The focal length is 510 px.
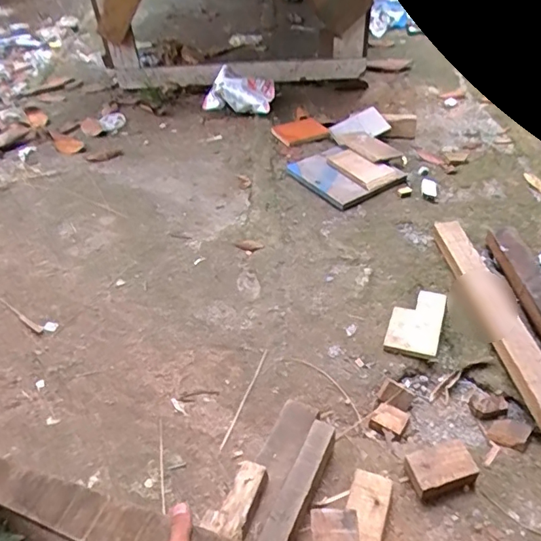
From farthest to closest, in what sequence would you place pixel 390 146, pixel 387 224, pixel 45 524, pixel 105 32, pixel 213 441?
pixel 105 32 → pixel 390 146 → pixel 387 224 → pixel 213 441 → pixel 45 524

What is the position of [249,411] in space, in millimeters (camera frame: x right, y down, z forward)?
(-39, 257, 920)

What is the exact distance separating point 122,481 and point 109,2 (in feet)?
5.880

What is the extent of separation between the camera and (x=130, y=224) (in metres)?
1.394

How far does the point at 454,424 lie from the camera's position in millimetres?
917

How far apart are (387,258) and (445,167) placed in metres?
0.471

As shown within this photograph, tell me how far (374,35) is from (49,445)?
2316 mm

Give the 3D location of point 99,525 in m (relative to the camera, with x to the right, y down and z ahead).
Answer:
(-0.195, 0.292, 0.579)

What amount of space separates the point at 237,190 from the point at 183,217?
0.187 m

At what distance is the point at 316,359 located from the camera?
99.7 cm

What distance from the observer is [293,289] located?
3.794ft

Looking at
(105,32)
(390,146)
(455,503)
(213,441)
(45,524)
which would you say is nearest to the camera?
(45,524)

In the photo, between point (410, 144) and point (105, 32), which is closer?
point (410, 144)

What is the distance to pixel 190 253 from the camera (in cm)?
127.2

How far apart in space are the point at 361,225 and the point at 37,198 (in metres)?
0.966

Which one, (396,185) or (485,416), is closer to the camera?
(485,416)

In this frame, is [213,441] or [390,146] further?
[390,146]

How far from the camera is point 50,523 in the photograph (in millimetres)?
621

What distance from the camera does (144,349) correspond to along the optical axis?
1.047 meters

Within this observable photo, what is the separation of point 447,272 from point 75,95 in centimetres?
180.7

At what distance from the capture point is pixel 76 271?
1.255 metres

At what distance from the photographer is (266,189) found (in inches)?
57.68

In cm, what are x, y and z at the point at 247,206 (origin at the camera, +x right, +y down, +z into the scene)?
(-6.6, -18.2, 143.6)
